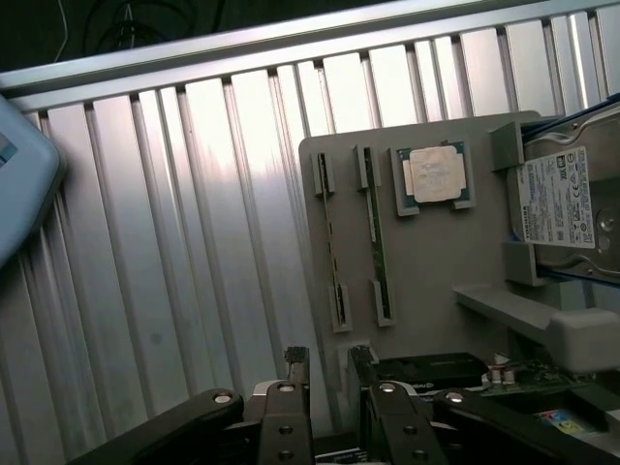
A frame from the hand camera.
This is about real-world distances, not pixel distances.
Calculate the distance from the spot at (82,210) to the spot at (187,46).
0.166 meters
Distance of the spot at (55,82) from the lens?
0.323 meters
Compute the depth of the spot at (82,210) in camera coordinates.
0.327 meters
